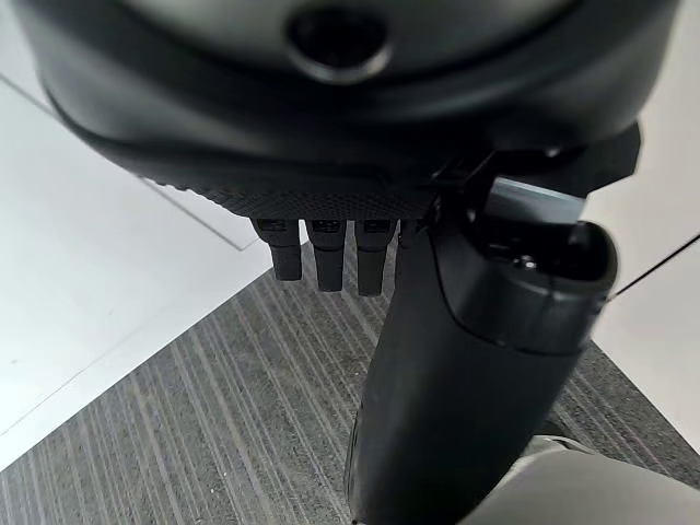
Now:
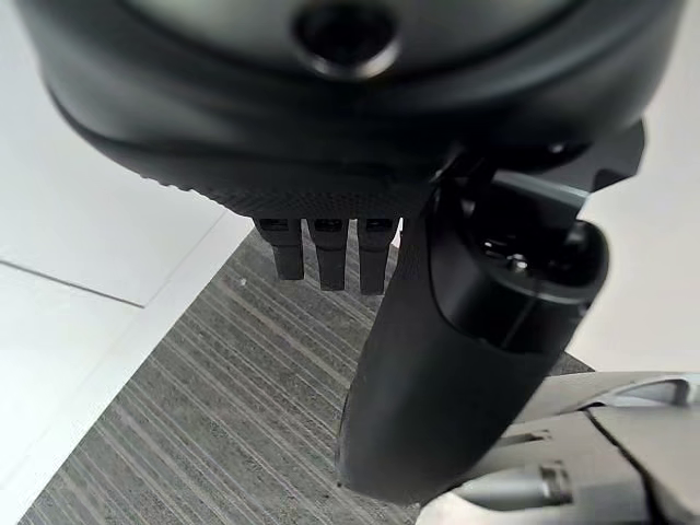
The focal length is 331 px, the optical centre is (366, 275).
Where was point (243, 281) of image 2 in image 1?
hidden
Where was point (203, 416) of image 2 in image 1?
[262, 370]
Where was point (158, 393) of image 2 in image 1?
[229, 334]
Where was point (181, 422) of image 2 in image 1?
[241, 369]
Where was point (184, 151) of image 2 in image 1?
on the gripper
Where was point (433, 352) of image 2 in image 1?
on the gripper
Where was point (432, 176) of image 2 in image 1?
on the gripper
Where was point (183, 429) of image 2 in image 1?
[241, 376]
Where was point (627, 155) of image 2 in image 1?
on the gripper
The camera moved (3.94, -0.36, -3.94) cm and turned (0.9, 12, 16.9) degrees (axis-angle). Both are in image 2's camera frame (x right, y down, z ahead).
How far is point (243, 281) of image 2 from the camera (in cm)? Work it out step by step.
In image 1: hidden, so can't triangulate
Depth ≈ 61.6 cm
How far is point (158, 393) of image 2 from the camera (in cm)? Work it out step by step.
In image 1: (229, 334)
Lens distortion: small
Corrected for the turn = (229, 334) rotated by (-0.9, -12, -16.9) degrees = (167, 399)
Disparity in x = 167 − 158 = 9 px, too small to triangulate
Depth ≈ 57.3 cm
